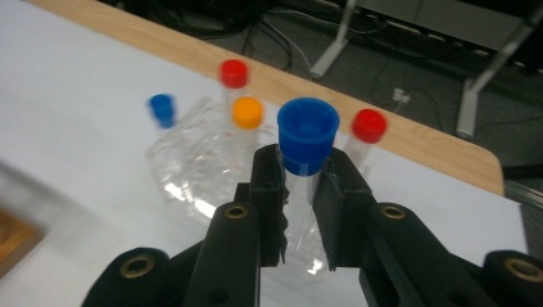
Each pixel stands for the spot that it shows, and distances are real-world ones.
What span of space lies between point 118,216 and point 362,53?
1.67 metres

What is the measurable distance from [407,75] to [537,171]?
73.9cm

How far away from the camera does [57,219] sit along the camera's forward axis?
0.792ft

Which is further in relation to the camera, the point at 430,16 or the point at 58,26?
the point at 430,16

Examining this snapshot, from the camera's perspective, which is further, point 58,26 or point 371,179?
point 58,26

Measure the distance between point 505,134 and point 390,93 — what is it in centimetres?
56.6

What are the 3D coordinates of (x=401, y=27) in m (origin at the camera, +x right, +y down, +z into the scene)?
(0.866, -0.841, 1.856)

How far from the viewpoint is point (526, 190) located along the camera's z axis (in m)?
1.19

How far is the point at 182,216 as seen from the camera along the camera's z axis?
25.5 cm

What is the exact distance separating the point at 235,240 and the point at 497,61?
1.68 metres

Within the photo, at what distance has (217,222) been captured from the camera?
67mm

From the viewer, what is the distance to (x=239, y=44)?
1.58 meters

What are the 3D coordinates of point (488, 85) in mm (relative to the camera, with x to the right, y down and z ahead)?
(1233, -387, 1579)

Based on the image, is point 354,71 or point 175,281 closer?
point 175,281

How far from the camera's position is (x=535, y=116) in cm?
144.5

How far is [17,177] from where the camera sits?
0.859 ft

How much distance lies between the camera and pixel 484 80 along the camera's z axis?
136.7 cm
